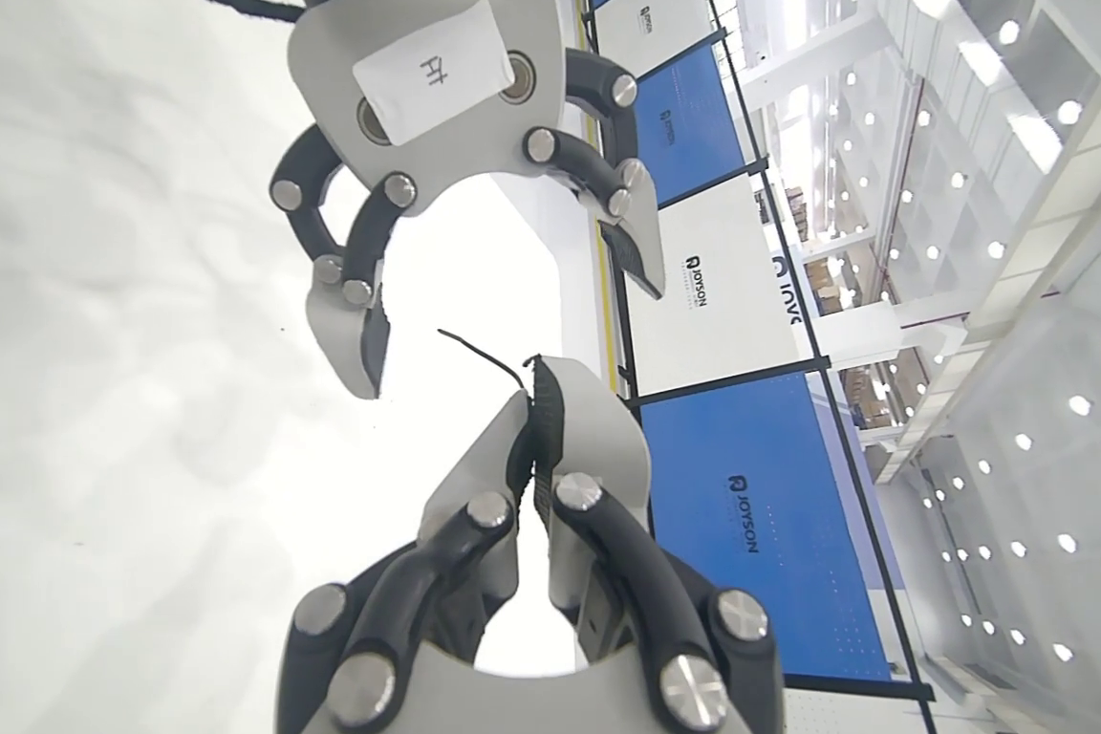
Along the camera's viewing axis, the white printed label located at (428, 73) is 4 inches out.
